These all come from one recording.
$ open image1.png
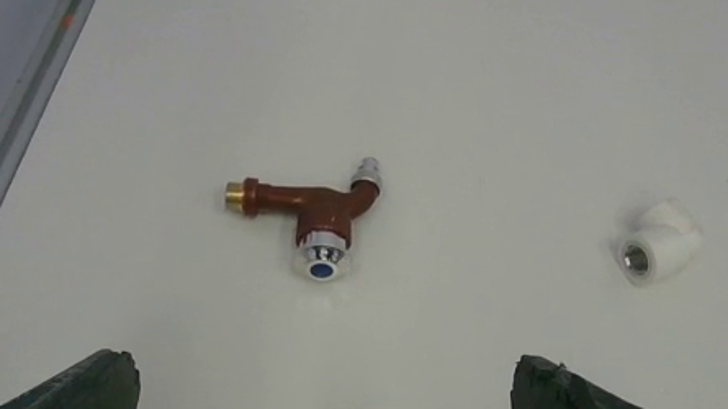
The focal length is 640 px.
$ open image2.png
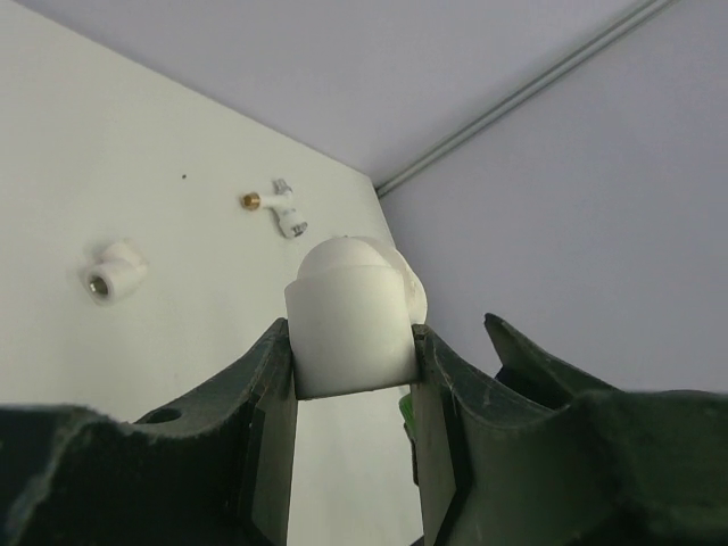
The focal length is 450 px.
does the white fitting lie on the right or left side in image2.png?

Left.

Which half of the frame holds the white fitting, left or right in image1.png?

Right.

